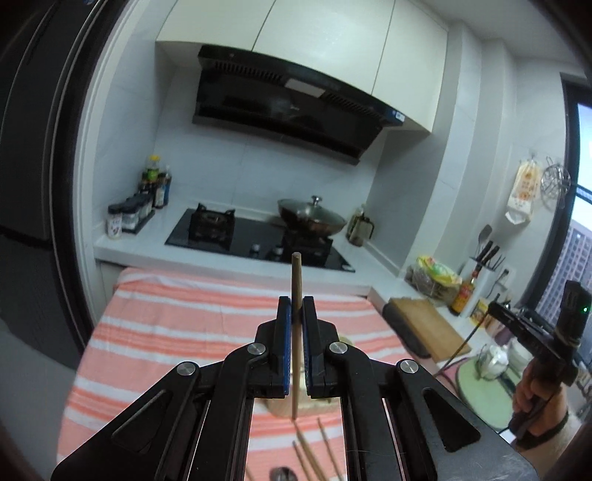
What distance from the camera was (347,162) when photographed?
4.052 ft

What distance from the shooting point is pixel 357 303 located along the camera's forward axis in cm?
80.3

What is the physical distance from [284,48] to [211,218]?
2.438ft

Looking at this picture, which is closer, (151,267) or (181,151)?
(151,267)

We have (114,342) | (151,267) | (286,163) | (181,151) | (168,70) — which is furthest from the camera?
(286,163)

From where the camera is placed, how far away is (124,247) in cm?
58.4

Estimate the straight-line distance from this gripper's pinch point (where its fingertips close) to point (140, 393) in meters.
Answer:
0.40

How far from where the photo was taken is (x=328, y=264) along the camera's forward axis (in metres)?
0.93

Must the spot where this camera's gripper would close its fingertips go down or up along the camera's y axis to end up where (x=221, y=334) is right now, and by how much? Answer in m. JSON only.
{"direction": "down", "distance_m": 0.182}

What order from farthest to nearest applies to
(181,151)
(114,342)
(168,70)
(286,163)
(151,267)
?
(286,163) > (181,151) > (168,70) > (151,267) > (114,342)

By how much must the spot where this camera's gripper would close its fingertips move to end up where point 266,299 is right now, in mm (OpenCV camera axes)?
(-84, 131, 546)

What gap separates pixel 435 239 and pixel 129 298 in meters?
1.26

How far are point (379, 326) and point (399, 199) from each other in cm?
68.5

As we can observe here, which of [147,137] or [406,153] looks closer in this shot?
[147,137]

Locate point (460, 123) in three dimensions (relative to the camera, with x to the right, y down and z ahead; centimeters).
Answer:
(78.5, -57.4, 74.8)

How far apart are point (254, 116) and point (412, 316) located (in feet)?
3.43

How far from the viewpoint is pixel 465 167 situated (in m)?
0.85

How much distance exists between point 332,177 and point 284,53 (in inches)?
29.71

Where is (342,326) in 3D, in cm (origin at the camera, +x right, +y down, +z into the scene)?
(14.8, 25.2, 66.3)

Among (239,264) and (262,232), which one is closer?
(239,264)

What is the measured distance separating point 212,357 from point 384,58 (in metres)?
1.21

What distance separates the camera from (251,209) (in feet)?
4.00

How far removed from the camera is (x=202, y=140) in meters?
1.00

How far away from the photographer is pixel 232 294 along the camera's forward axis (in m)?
0.65

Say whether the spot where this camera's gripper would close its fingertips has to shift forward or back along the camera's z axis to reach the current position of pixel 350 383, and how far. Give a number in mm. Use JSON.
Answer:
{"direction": "back", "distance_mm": 72}

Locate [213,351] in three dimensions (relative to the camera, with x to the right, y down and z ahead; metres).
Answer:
(-0.178, 0.237, 0.445)

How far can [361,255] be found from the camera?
3.858ft
